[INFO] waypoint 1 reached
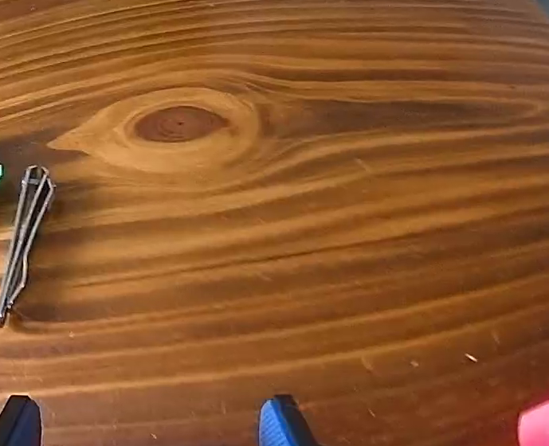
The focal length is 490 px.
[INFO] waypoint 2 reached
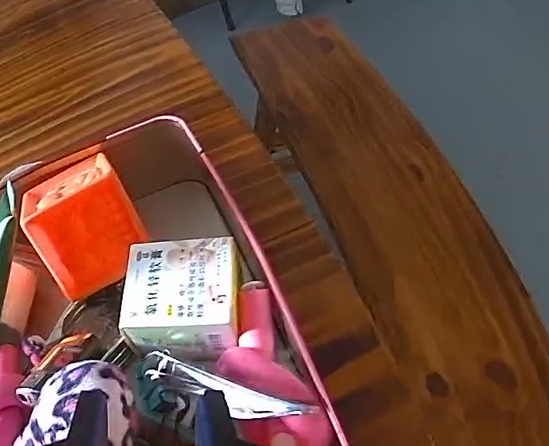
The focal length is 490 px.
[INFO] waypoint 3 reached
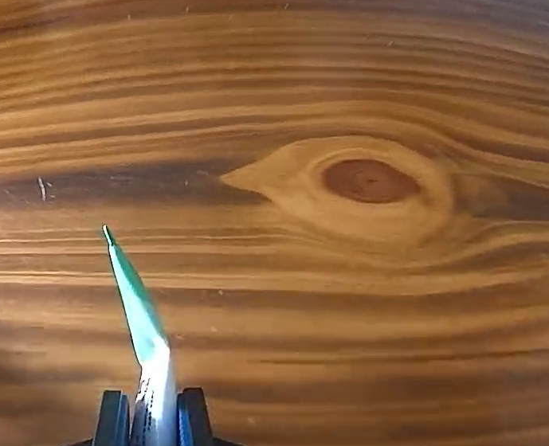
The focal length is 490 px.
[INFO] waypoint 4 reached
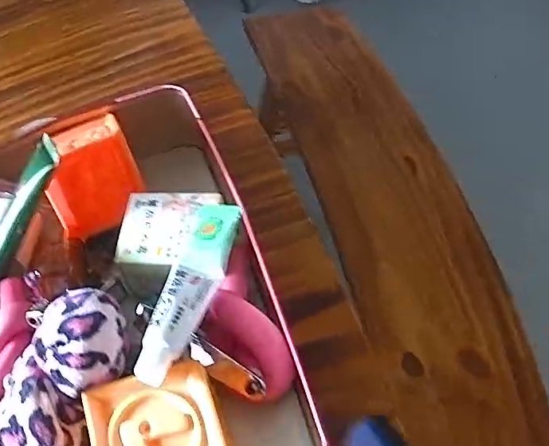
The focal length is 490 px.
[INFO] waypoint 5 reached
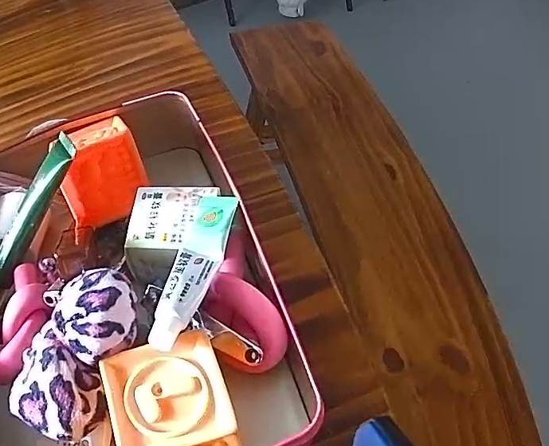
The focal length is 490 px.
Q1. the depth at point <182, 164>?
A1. The camera is 35.7 centimeters from point <182, 164>.

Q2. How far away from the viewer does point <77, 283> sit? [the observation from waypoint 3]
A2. Roughly 18.4 centimeters.

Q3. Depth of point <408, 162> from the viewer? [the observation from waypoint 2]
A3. It's 71.1 centimeters away.

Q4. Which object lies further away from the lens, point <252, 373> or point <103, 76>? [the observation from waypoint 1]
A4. The farther one is point <103, 76>.

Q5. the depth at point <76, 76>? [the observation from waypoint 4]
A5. 40.5 centimeters from the camera.

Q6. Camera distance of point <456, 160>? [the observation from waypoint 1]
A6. The camera is 24.3 centimeters from point <456, 160>.

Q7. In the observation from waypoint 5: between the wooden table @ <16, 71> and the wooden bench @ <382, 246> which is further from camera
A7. Probably the wooden bench.

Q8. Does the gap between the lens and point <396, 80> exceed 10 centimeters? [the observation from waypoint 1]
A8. yes

